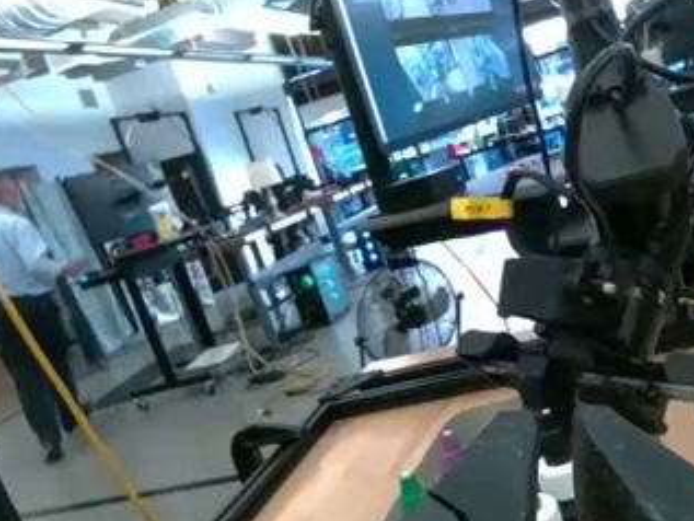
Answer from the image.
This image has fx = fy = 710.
Quick one: depth of pixel column 224, row 178, in inches? Digits only.
Answer: 201.8
Quick one: depth of pixel column 349, row 484, in inches? Digits only.
Answer: 23.9
Quick one: depth of pixel column 388, row 27, in inches? Digits only.
Answer: 50.0
Quick one: depth of pixel column 598, row 296, in inches? Digits only.
Answer: 14.1
